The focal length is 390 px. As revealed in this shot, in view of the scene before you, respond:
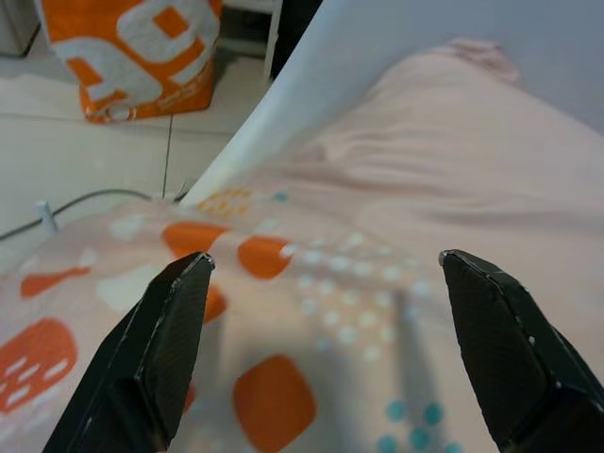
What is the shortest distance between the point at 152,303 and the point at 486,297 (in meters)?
0.07

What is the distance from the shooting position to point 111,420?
0.07 meters

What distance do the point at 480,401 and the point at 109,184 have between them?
890mm

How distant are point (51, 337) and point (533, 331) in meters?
0.15

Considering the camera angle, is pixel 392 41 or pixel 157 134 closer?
pixel 392 41

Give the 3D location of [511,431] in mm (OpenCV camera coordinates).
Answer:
(40, 41, 76)

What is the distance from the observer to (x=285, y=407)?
0.14 m

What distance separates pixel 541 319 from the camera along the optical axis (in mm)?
76

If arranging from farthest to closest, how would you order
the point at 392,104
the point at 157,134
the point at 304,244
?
the point at 157,134 → the point at 392,104 → the point at 304,244

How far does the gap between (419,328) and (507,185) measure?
0.12m

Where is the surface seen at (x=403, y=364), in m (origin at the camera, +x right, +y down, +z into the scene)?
(0.038, 0.054, 0.151)

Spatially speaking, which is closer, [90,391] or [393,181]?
[90,391]

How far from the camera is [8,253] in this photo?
722 millimetres

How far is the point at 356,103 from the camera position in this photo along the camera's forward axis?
1.030 feet

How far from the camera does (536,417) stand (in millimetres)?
70

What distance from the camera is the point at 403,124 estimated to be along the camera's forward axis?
10.50 inches

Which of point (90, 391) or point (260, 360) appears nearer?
point (90, 391)

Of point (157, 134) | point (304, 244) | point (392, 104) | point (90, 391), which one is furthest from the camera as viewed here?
point (157, 134)

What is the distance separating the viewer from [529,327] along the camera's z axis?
0.245 ft

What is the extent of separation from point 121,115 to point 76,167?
0.15 metres

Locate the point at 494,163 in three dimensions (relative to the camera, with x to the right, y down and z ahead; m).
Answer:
(0.117, -0.038, 0.239)

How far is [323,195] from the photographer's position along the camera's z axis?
0.773ft

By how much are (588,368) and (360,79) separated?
0.28 meters
